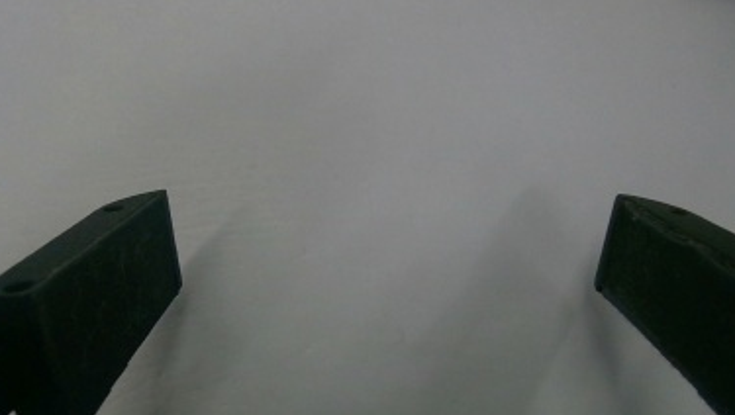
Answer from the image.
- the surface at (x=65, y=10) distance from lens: 13.5 cm.
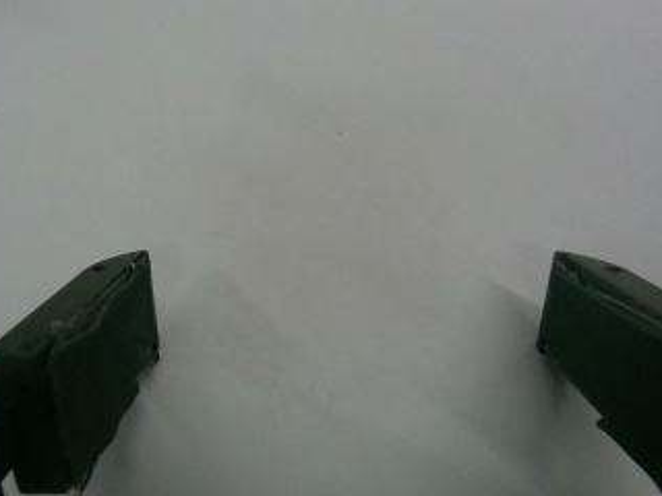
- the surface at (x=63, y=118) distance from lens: 12.8 cm.
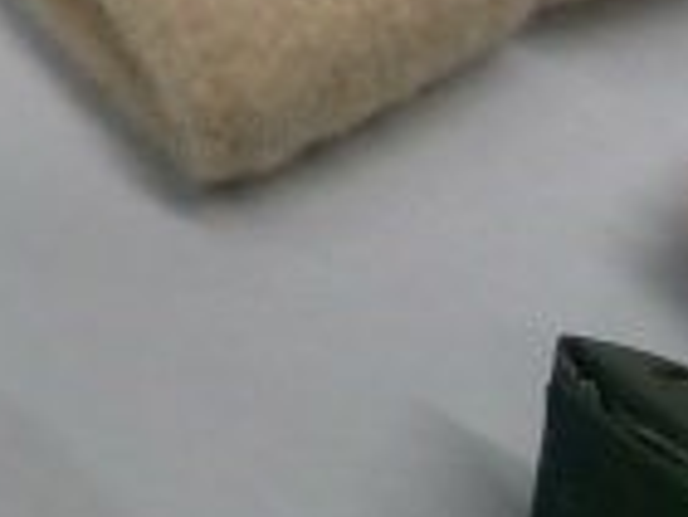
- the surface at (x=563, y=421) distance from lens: 9.3 cm.
